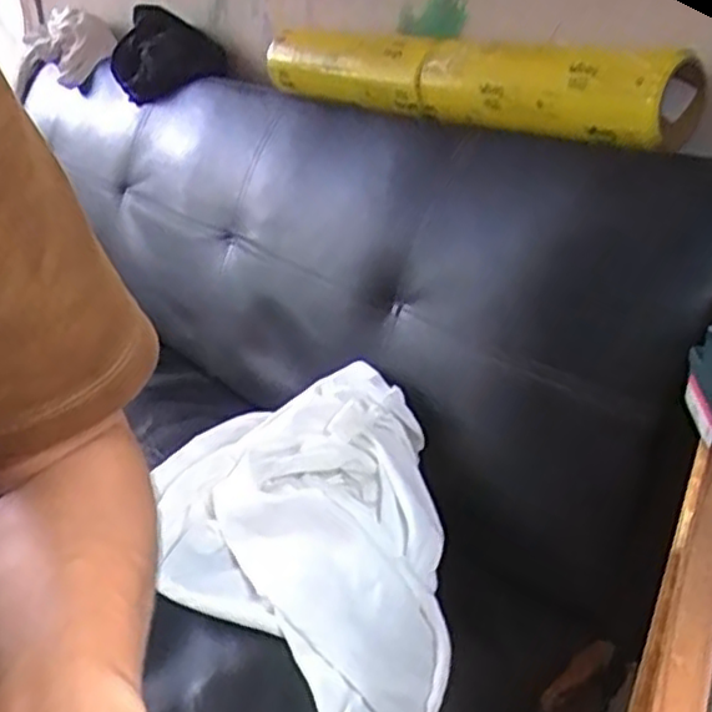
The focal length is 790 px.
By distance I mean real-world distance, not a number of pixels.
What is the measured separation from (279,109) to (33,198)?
0.969m

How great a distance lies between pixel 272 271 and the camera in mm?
1169

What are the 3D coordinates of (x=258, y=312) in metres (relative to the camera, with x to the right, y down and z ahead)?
(-0.146, -0.065, 1.185)

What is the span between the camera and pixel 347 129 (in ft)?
3.571

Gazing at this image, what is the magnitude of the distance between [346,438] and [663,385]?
35.1 cm

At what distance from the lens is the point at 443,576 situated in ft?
2.658

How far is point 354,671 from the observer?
695 millimetres

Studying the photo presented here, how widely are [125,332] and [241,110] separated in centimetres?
102.7

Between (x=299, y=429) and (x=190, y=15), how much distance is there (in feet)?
3.223

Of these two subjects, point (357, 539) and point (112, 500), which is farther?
point (357, 539)

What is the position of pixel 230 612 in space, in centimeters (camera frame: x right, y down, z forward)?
(-12.2, 24.9, 76.9)

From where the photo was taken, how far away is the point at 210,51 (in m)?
1.505

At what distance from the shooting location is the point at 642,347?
2.696 ft

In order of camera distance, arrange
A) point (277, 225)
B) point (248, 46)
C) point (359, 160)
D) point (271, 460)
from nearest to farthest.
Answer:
point (271, 460) → point (359, 160) → point (277, 225) → point (248, 46)

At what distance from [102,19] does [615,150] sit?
136.2 cm

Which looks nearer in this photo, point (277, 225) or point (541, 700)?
point (541, 700)

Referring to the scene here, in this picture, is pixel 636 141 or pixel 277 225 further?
pixel 277 225

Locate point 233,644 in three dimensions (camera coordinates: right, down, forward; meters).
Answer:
(-0.115, 0.270, 0.743)

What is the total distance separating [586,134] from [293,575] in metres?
0.545

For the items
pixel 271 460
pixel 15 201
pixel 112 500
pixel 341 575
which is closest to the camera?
pixel 15 201

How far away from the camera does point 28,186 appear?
11.17 inches

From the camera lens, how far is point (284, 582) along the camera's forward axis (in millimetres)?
769

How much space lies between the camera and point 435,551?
832mm
